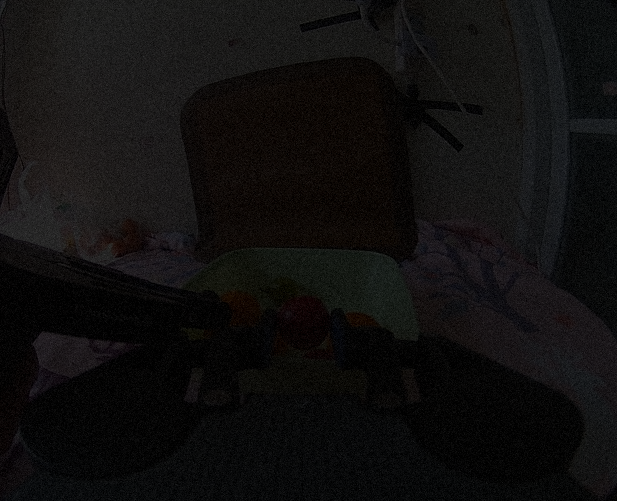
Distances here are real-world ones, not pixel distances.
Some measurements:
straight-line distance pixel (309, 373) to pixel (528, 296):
28.7 cm
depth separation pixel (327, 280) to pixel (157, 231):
25.3 cm
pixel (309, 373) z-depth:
13.0 cm
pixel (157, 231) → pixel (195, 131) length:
21.5 cm
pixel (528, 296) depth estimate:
25.4 cm
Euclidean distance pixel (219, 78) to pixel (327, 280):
40.0 cm
